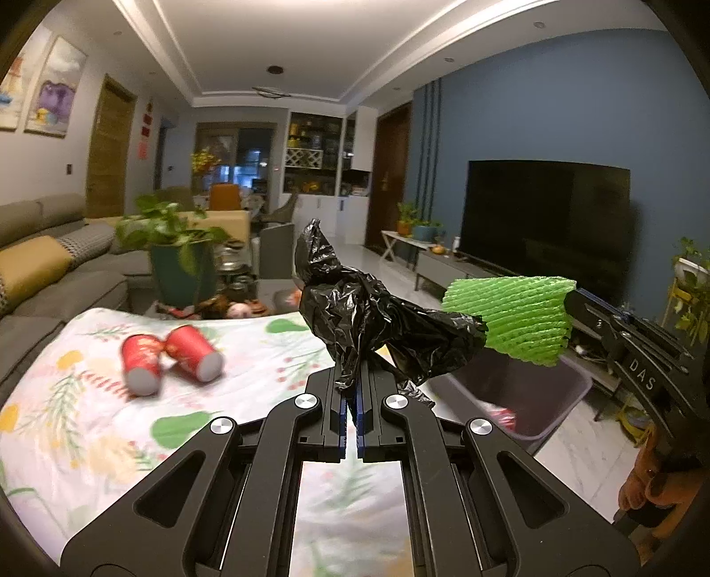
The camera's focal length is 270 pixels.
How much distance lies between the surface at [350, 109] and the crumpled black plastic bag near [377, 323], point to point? roughly 4.904 m
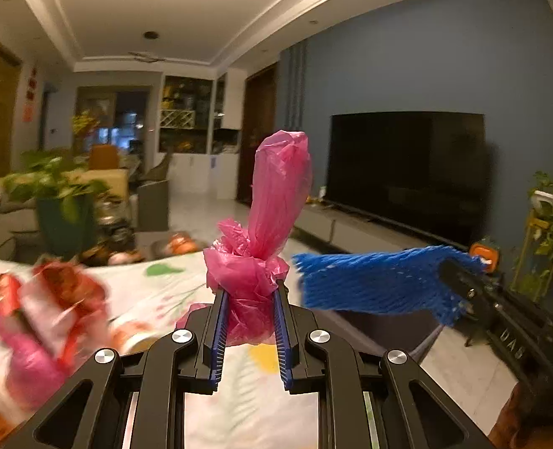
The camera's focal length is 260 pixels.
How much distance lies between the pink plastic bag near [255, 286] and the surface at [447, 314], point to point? roughly 0.169 m
